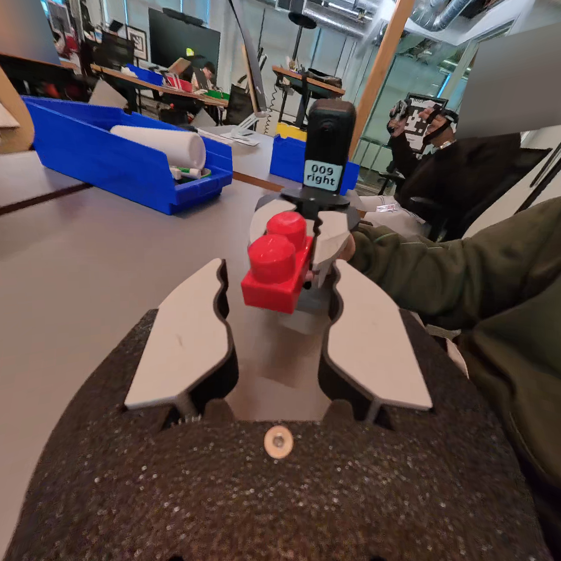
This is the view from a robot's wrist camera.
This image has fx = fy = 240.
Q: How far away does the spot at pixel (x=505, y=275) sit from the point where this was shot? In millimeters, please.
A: Somewhere near 315 mm.
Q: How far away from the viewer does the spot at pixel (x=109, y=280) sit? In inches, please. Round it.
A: Roughly 10 in from the viewpoint.
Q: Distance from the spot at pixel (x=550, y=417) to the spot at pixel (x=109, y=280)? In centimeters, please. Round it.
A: It comes to 45 cm.
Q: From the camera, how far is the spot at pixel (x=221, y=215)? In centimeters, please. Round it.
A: 46 cm, roughly.
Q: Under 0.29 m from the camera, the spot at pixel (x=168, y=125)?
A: no
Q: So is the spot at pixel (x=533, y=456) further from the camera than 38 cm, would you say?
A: no
